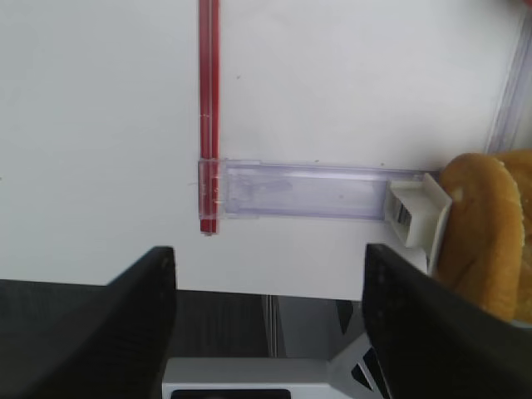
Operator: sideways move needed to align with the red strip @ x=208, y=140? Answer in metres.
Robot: 0.034 m to the left, more or less.
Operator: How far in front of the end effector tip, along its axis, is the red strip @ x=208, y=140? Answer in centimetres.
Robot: Approximately 13.0 cm.
